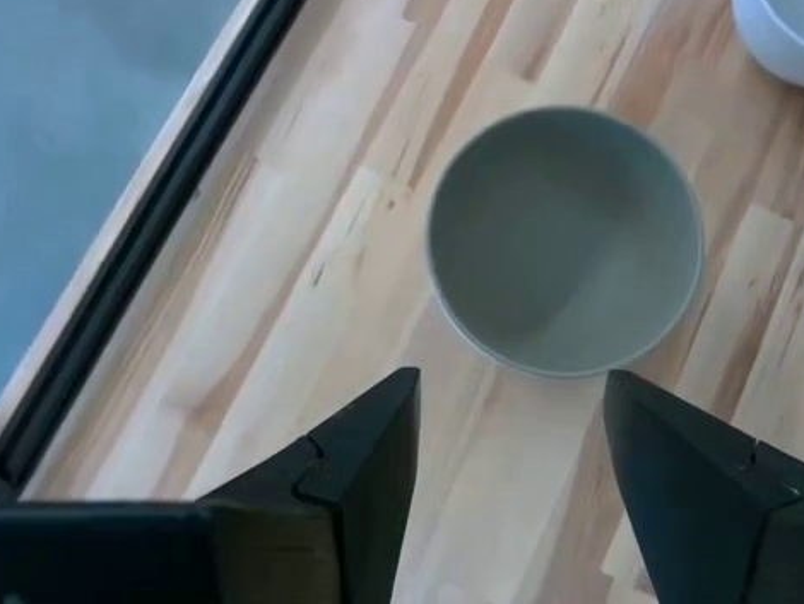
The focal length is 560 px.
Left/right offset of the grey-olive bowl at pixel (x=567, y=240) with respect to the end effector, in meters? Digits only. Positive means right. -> 0.050
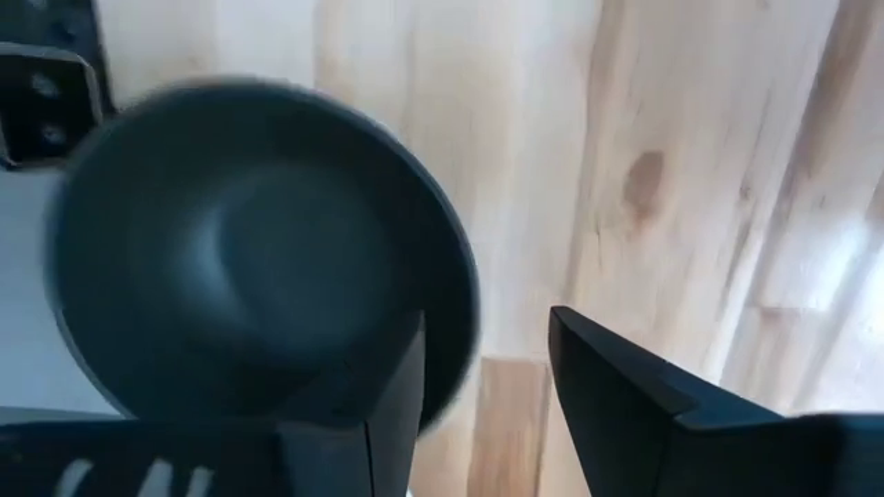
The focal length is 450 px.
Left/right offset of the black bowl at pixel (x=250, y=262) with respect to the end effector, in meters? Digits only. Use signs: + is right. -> -0.106
